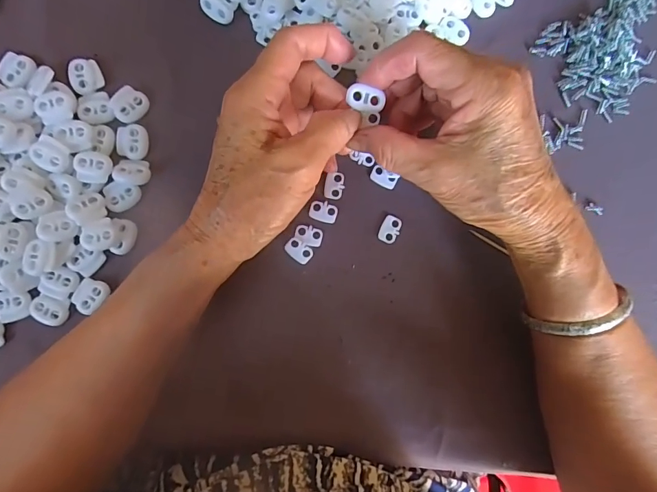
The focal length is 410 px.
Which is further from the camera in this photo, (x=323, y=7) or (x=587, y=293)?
(x=323, y=7)

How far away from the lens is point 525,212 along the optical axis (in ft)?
0.699

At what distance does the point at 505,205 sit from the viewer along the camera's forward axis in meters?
0.213

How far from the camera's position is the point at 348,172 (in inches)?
11.13

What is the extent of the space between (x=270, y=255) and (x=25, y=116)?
17.0cm

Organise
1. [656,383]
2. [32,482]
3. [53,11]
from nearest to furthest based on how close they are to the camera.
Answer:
[32,482] < [656,383] < [53,11]

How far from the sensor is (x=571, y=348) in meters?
0.241

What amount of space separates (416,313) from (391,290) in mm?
25

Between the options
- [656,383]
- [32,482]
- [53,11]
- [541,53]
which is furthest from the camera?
[541,53]

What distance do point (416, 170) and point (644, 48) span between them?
0.767 ft

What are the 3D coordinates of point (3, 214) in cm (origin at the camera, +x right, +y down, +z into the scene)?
(-19.3, -1.9, 24.5)

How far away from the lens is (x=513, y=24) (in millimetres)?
298

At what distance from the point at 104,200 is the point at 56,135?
47mm

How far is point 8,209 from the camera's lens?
24.5 cm

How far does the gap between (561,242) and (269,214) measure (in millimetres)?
153

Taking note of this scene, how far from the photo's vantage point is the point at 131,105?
0.261 m

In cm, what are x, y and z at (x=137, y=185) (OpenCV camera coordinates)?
(-12.2, -3.8, 26.3)

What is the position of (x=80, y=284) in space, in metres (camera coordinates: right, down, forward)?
(-0.156, 0.024, 0.260)

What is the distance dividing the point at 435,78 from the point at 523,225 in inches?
3.45

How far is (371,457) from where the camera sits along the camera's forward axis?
0.285 meters

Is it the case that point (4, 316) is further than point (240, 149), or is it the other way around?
point (4, 316)

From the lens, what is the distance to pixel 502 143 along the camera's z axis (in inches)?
7.99

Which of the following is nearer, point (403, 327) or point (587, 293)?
point (587, 293)
